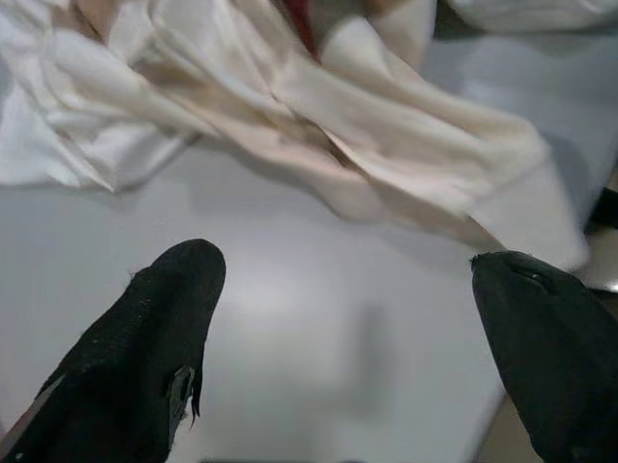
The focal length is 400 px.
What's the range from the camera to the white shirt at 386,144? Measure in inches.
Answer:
In camera coordinates, the white shirt at 386,144 has a depth of 7.4in.
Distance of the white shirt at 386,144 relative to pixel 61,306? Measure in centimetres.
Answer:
A straight line from pixel 61,306 to the white shirt at 386,144 would be 27.9cm long.
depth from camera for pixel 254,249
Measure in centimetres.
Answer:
Relative to the camera, pixel 254,249 sits at a depth of 24.8cm.
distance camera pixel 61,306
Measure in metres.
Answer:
Along the camera's viewing axis, pixel 61,306 is 0.310m out.
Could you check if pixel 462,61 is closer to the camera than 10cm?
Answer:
no
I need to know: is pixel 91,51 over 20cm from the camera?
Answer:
yes
